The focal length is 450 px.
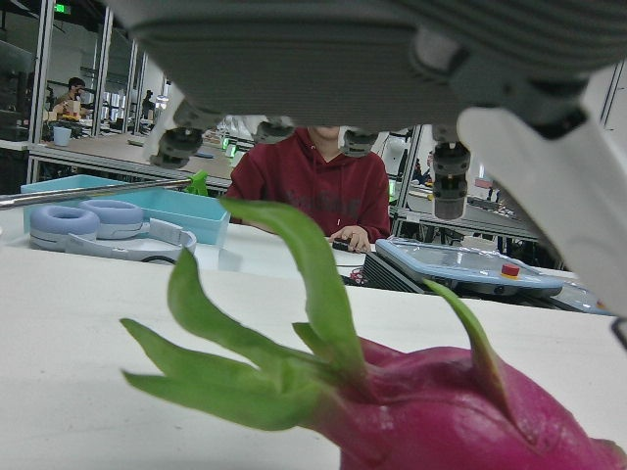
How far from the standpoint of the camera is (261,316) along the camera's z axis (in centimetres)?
45.0

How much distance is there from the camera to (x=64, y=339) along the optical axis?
0.339 metres

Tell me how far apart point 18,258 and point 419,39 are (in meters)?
0.519

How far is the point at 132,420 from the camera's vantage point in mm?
266

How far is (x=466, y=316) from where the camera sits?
0.662 ft

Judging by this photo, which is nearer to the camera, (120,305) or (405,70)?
(405,70)

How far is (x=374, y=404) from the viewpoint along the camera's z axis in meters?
0.183

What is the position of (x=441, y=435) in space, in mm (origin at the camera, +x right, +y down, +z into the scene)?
(46, 74, 165)

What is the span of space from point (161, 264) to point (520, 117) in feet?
1.680

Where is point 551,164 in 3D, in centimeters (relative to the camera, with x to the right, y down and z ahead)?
(4.2, -1.2, 8.1)

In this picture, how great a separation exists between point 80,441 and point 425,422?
7.36 inches

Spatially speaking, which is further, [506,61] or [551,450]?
[551,450]

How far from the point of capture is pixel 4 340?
322 millimetres

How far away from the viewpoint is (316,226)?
0.191 metres

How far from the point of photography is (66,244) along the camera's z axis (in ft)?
1.792

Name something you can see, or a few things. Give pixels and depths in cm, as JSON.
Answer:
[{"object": "grey palm", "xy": [294, 49], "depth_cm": 8.4}]

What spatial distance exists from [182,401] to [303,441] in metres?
0.113

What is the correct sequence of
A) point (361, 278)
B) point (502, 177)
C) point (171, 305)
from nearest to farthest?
1. point (502, 177)
2. point (171, 305)
3. point (361, 278)
